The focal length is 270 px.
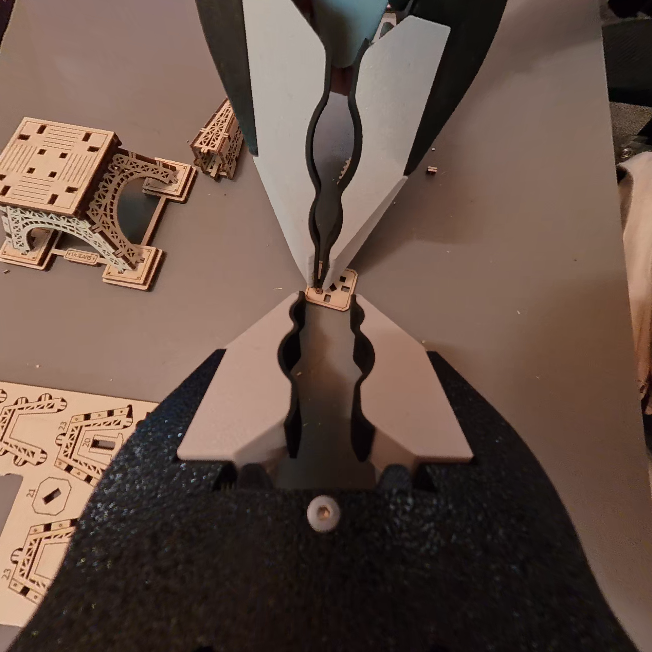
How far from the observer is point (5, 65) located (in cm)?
18.8

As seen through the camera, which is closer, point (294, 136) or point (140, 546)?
point (140, 546)

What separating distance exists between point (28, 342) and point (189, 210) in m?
0.109

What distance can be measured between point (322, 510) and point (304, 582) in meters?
0.011

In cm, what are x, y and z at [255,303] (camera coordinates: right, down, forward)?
(-3.9, -1.2, 15.2)

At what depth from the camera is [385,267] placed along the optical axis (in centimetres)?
16.0

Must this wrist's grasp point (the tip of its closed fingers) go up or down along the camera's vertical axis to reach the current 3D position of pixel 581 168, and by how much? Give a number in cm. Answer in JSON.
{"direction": "up", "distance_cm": 9.0}

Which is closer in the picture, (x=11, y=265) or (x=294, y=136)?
(x=294, y=136)

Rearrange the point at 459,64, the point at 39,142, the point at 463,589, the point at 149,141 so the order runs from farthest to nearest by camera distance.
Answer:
1. the point at 149,141
2. the point at 39,142
3. the point at 459,64
4. the point at 463,589

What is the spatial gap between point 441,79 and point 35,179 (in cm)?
17.4

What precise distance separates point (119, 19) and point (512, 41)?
0.296 meters

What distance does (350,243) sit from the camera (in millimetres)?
123

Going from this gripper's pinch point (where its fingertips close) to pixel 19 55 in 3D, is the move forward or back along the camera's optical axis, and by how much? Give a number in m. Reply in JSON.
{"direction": "forward", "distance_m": 0.038}

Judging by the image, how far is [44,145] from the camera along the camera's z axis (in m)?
0.129

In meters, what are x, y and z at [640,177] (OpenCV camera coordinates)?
(0.262, -0.124, 0.228)

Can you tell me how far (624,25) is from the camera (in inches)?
10.28

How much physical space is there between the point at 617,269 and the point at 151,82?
32.5 centimetres

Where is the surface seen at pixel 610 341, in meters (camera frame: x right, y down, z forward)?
(0.159, 0.009, 0.152)

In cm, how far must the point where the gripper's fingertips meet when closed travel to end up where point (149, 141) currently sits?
15.7

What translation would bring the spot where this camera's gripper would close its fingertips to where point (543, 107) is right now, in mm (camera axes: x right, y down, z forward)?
(155, -141, 42)

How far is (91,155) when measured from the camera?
128 mm

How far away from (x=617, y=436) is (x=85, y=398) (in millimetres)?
268

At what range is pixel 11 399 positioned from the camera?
0.436ft

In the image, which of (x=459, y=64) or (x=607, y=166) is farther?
(x=607, y=166)

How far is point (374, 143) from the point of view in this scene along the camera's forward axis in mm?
100

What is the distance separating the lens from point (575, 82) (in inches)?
7.93

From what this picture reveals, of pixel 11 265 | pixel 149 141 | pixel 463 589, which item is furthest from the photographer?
pixel 149 141
